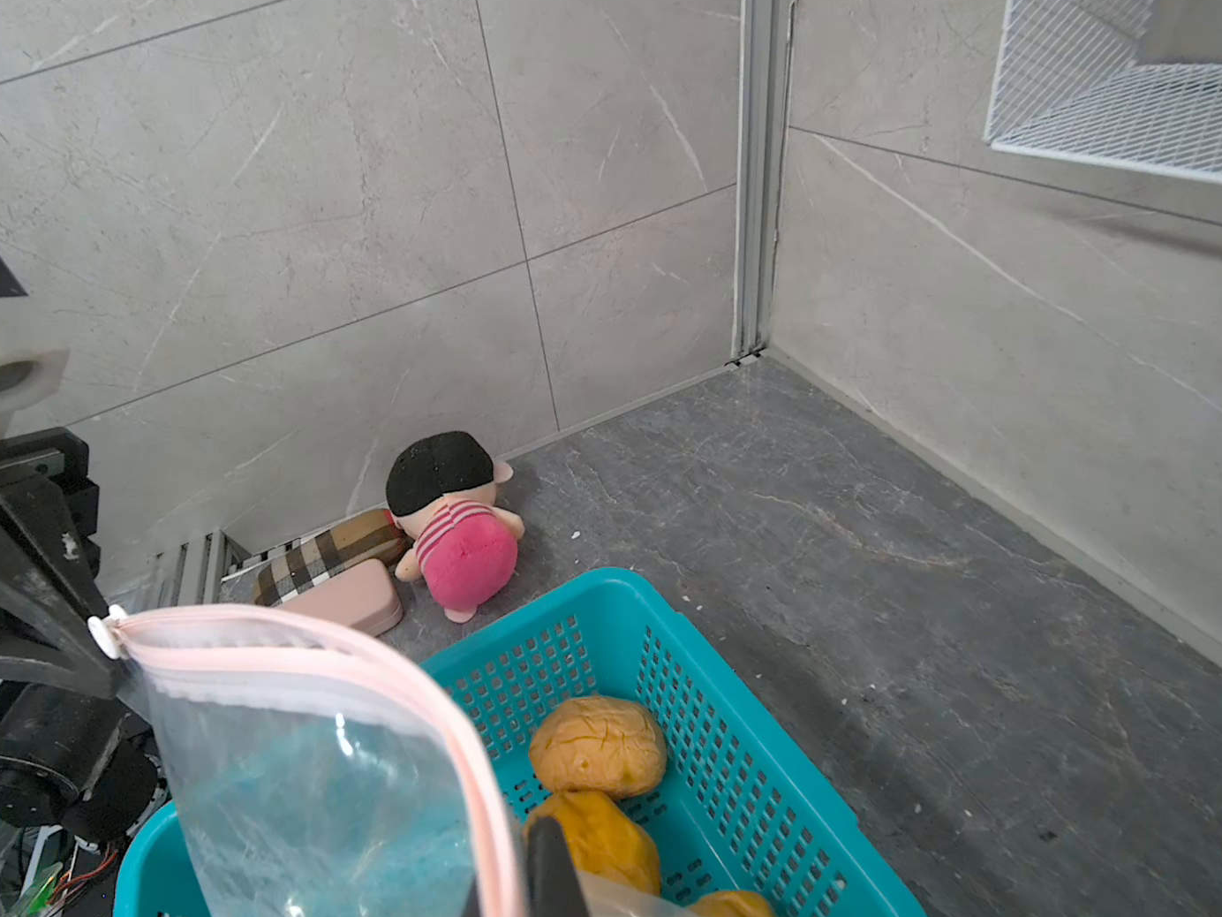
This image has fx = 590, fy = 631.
Lengthwise, the potato near (599, 747) comes in at around 87 mm.
As for the potato near (599, 747) and the plush doll near (440, 486), the farther away is the plush doll.
